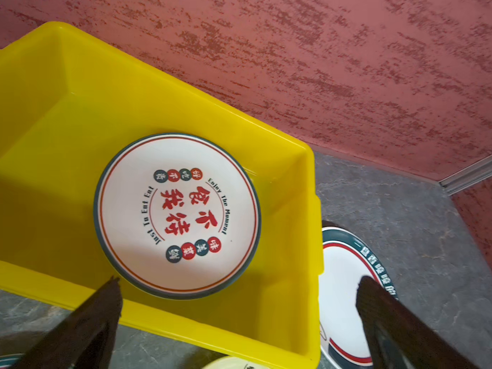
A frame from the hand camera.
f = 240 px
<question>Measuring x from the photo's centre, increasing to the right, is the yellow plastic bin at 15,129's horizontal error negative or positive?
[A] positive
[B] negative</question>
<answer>[B] negative</answer>
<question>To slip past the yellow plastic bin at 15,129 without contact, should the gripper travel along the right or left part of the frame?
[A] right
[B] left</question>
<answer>[A] right</answer>
